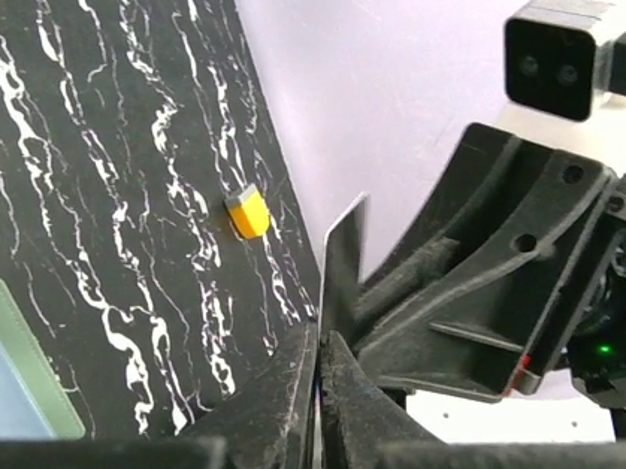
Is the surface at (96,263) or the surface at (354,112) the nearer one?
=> Going with the surface at (96,263).
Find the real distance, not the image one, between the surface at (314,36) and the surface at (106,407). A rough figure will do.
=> It's about 55 centimeters.
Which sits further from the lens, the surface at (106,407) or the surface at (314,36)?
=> Probably the surface at (314,36).
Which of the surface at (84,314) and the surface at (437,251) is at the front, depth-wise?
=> The surface at (437,251), it seems.
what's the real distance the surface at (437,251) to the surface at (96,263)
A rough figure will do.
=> Roughly 31 centimeters.
